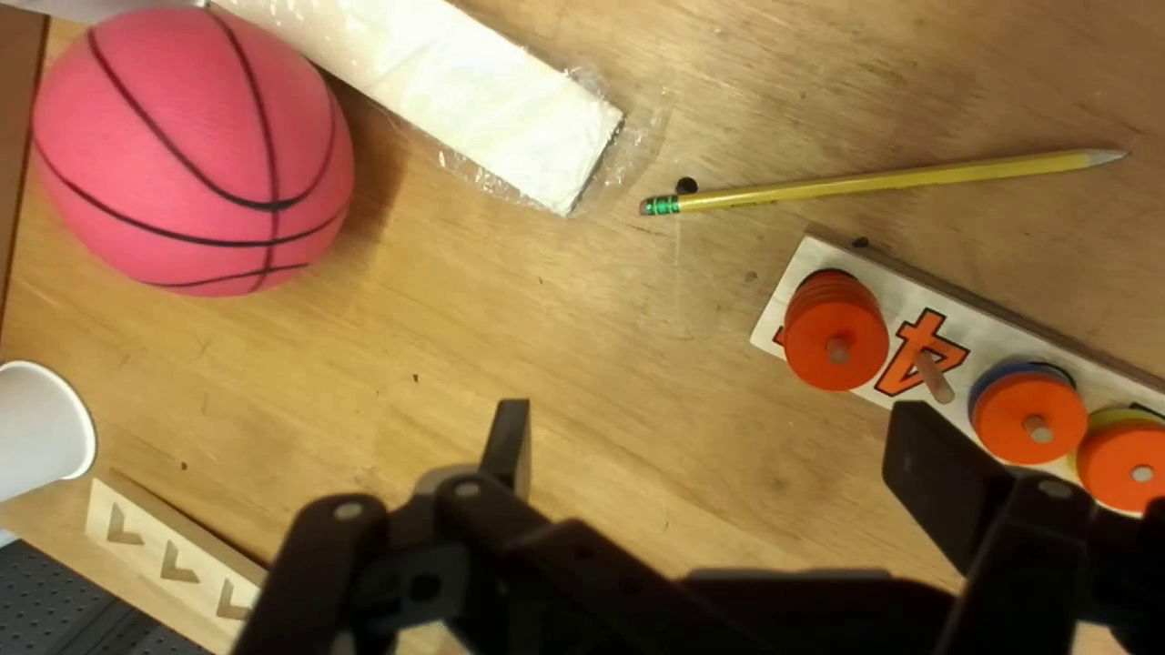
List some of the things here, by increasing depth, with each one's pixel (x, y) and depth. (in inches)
pink basketball: [191, 151], 9.5 in
wooden number stacking toy: [836, 336], 9.7 in
orange disc: [1122, 466], 10.0 in
orange disc: [1021, 418], 10.1 in
white plastic-wrapped block: [521, 119], 11.1 in
white paper cup: [47, 434], 17.1 in

